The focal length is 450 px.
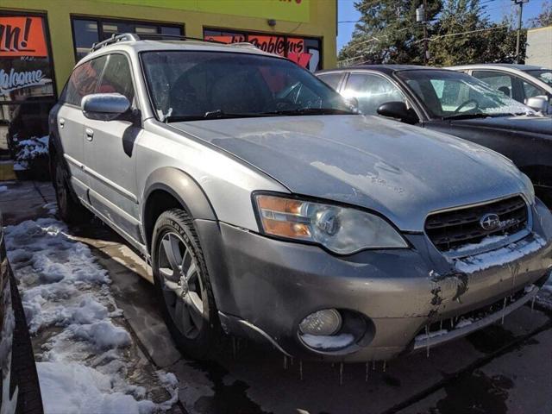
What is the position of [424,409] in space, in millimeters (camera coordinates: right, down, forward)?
(659, 896, 2014)

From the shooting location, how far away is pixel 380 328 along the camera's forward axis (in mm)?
1734

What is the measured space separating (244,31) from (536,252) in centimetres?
905

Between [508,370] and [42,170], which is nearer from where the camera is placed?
[508,370]

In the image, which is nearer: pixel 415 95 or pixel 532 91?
pixel 415 95

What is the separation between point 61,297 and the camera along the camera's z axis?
9.98ft

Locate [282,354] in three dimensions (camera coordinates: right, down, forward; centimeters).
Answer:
(3, 59, 182)

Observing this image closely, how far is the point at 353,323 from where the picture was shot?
1.78 metres

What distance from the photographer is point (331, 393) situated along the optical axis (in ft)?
6.99

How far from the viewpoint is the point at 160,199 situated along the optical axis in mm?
2447

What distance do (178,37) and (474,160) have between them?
2712mm

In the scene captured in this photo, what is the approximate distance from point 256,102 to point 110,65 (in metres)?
1.25

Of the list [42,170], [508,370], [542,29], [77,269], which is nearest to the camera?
[508,370]

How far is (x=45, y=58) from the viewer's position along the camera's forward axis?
7.84 m

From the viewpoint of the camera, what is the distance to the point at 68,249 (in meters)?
3.96

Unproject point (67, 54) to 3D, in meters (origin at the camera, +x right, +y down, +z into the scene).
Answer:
(-3.64, -2.66, 7.93)

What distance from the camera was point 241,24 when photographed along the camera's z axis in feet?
32.1

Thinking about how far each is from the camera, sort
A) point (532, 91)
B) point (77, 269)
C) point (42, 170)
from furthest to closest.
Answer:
point (42, 170) > point (532, 91) > point (77, 269)

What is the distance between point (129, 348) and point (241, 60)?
6.89 feet

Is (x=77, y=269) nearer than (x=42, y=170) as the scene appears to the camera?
Yes

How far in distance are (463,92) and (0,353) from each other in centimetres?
450

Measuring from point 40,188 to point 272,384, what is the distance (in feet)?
19.8

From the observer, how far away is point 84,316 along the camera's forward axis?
9.09 feet
